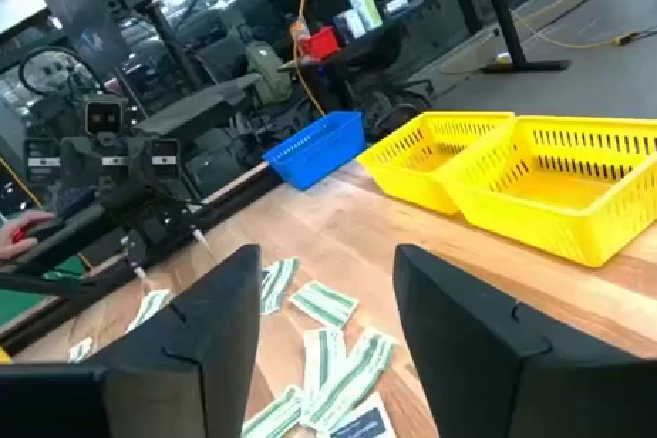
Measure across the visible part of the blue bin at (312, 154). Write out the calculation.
Real span ≈ 15.0 cm
Opposite edges: (280, 174), (361, 121)
Span in the image = √((361 - 280)² + (174 - 121)²) = 97 px
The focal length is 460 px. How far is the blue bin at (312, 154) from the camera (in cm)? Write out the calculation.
Depth = focal length × real span / span in the image = 460 × 15.0 / 97 = 71.1 cm
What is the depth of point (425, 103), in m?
3.204
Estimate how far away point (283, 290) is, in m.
0.479
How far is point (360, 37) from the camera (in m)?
2.317
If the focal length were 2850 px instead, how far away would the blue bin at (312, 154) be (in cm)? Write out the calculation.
Depth = focal length × real span / span in the image = 2850 × 15.0 / 97 = 440.7 cm
